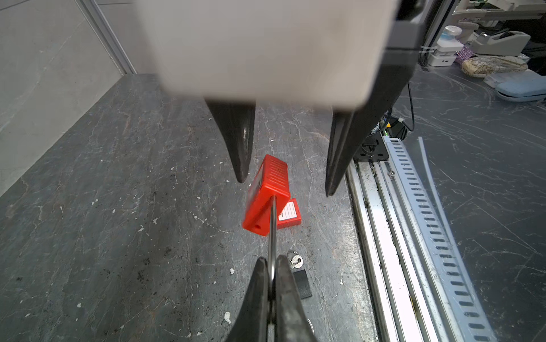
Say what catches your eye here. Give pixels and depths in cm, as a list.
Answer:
- tabletop [118,207]: 36.4 cm
- red padlock [267,192]: 12.3 cm

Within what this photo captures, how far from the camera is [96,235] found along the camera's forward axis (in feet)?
1.094

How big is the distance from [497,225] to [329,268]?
0.927ft

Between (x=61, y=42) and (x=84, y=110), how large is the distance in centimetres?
16.9

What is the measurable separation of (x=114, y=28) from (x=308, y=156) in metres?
0.762

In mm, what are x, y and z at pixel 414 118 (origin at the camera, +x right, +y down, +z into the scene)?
(350, -101, 471)

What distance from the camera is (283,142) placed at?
1.466 feet

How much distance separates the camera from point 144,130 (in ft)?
1.635

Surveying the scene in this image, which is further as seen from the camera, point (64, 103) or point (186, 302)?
point (64, 103)

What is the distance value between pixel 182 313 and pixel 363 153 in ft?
1.328

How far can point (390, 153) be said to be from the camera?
408mm

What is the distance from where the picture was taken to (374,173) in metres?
0.384

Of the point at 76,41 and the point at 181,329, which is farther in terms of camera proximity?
the point at 76,41

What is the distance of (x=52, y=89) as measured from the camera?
0.498 meters

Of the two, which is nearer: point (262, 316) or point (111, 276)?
point (262, 316)

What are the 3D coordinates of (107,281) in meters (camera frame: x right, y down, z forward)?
(-0.251, 0.169, 0.290)

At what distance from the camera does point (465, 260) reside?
0.281 meters

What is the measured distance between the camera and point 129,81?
0.658 metres
